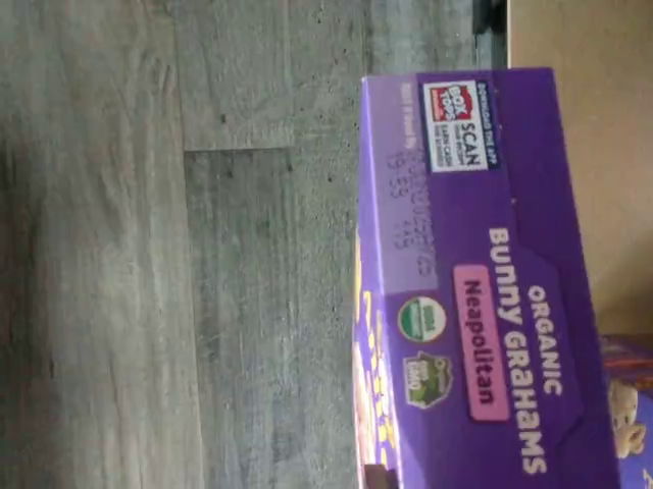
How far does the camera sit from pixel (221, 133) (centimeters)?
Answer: The camera is 47.1 cm from pixel (221, 133).
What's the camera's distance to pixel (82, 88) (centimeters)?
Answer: 46.6 cm, roughly.
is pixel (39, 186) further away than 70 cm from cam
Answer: no
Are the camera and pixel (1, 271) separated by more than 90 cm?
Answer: no
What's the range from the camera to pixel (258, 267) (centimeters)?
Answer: 47.8 cm, roughly.
